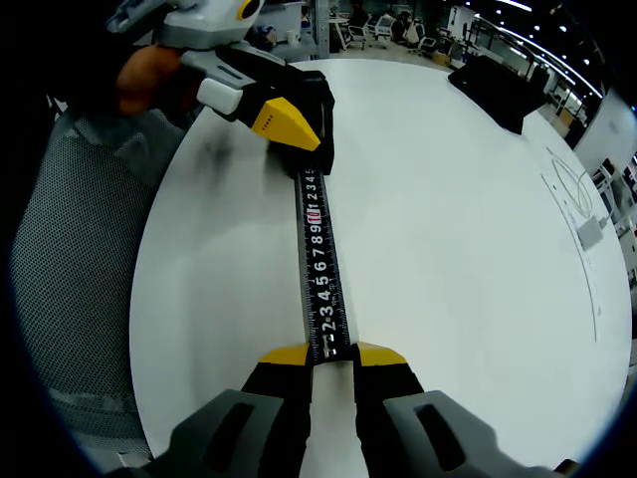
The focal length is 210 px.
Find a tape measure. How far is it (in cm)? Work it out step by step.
Location: (323, 304)
Edge pixels: (300, 268), (337, 262)
Size in the image = √((337 - 300)² + (268 - 262)²) = 37 px
Real size ≈ 2.4 cm
Depth = focal length · real size / size in the image = 210 · 2.4 / 37 = 13.6 cm
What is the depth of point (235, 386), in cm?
11.2
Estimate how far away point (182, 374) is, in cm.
11.2
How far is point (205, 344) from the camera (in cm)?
12.5
